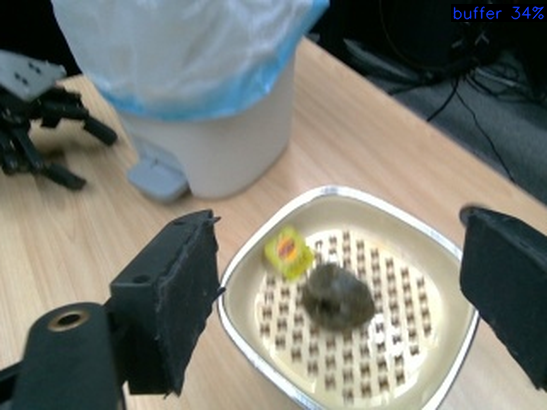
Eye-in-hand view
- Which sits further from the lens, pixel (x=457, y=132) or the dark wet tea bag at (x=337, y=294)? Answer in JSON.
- {"result": "pixel (x=457, y=132)"}
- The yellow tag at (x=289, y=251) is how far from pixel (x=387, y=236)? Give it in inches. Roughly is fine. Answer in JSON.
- {"result_in": 3}
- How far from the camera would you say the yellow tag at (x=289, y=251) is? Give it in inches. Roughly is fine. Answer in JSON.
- {"result_in": 10}
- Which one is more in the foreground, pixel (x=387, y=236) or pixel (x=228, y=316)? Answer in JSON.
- {"result": "pixel (x=228, y=316)"}
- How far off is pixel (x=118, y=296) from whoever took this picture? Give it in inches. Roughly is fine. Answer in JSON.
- {"result_in": 3}
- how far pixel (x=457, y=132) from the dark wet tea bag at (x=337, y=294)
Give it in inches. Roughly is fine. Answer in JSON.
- {"result_in": 60}
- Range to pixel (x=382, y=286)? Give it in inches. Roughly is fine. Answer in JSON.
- {"result_in": 10}
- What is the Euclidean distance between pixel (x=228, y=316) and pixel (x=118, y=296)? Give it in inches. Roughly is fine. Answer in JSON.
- {"result_in": 6}
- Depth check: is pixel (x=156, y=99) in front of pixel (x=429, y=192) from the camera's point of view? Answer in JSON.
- {"result": true}
